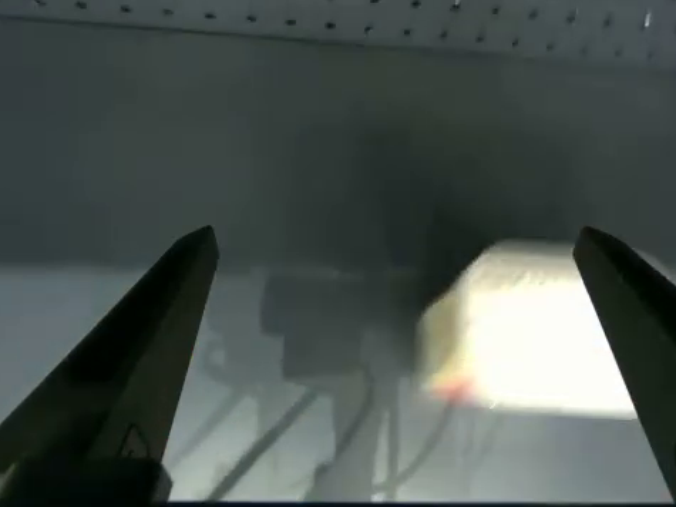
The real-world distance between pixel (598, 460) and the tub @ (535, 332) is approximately 4.6 in.
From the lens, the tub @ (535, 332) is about 7.1 in away.
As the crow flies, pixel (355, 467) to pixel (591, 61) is 12.6 in.
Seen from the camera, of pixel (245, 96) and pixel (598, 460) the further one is pixel (245, 96).
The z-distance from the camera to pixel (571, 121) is 12.5 in.
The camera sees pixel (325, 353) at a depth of 10.0 in.
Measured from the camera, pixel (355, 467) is 9.2 in away.
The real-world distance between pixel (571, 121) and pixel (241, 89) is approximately 8.9 in.
